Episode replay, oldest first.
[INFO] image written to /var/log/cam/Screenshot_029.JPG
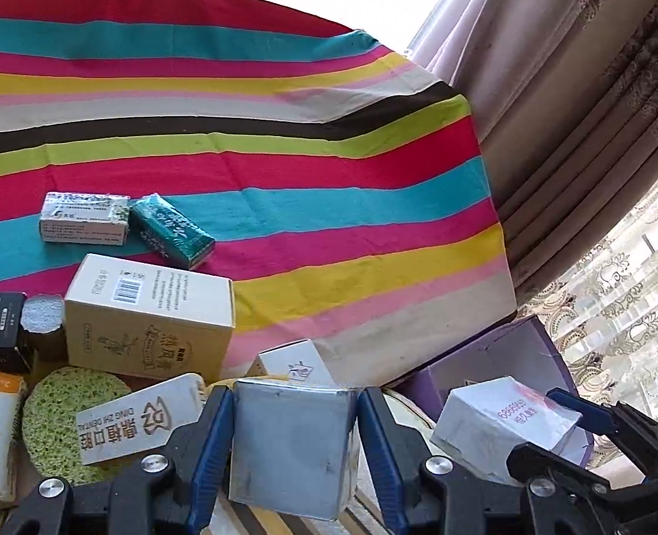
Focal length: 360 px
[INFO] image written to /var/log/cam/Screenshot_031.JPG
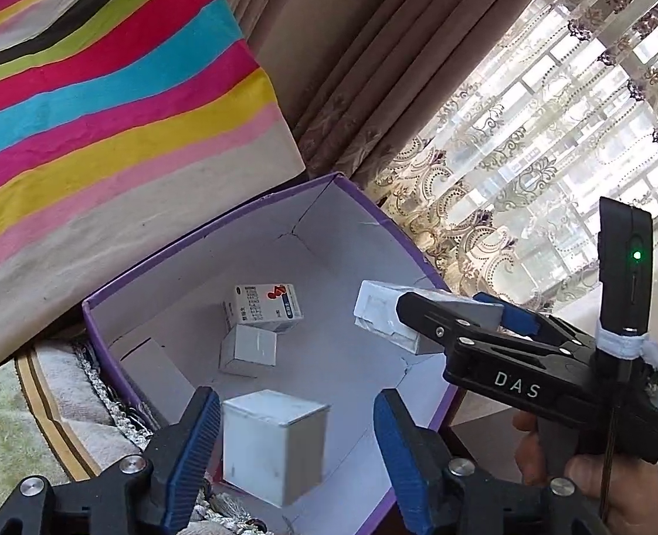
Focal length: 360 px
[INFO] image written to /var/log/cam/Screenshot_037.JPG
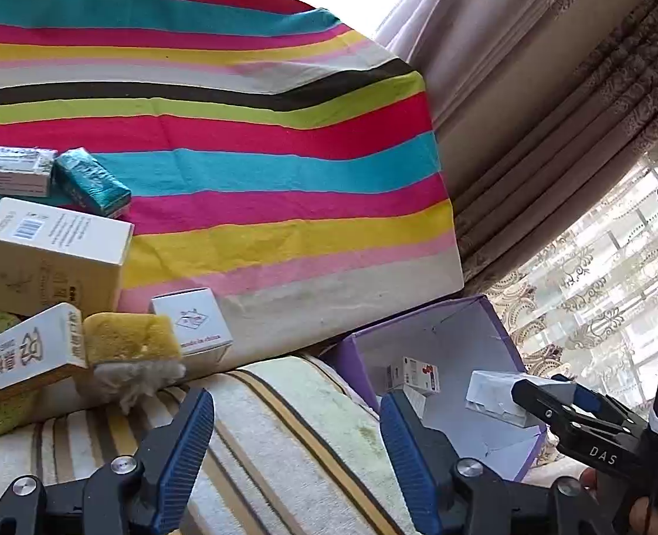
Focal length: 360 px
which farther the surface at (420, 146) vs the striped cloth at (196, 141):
The surface at (420, 146).
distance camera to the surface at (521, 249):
39.2 inches.
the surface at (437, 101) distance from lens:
21.6 inches.
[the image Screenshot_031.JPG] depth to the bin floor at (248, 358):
11.6 inches.
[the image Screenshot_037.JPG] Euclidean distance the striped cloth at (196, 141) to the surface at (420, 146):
12.6 inches.
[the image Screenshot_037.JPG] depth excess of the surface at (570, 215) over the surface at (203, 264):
23.4 inches.
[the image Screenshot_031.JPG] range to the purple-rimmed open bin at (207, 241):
10.9 inches.
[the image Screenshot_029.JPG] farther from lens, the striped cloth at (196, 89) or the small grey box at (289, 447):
The striped cloth.
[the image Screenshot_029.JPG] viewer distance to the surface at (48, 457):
5.1 inches.
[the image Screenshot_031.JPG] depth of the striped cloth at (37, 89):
9.6 inches.
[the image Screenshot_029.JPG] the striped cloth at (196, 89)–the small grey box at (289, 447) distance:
20.4 inches.
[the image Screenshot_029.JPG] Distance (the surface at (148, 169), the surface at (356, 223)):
9.2 inches.
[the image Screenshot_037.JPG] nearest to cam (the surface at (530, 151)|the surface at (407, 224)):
The surface at (407, 224).
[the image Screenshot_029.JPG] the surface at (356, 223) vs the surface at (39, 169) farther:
The surface at (356, 223).
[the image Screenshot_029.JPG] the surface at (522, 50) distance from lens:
17.5 inches.
